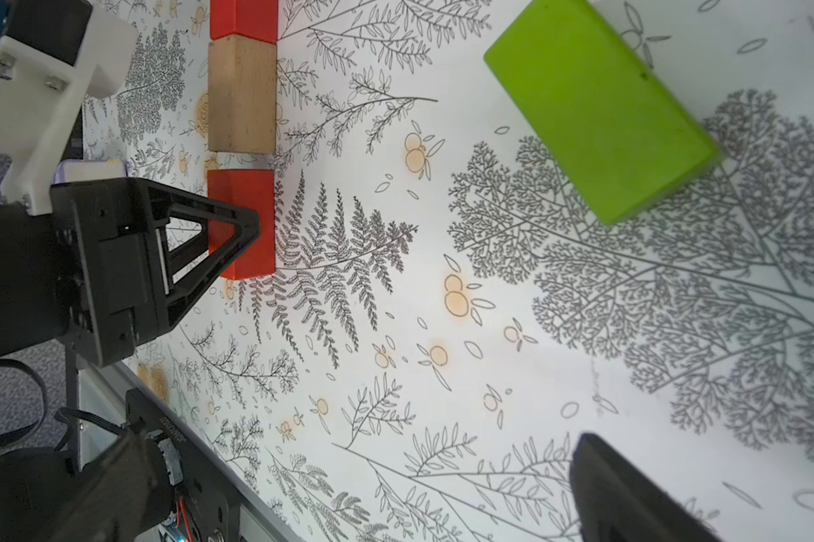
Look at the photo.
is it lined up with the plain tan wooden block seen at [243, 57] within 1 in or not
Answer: No
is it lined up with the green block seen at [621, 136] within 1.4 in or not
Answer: No
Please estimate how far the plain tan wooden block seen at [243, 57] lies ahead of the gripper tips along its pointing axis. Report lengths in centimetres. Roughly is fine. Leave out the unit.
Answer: 19
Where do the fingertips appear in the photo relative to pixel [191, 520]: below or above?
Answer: Above
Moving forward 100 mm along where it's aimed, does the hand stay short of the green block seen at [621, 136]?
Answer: No
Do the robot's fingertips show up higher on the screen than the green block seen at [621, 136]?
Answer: No
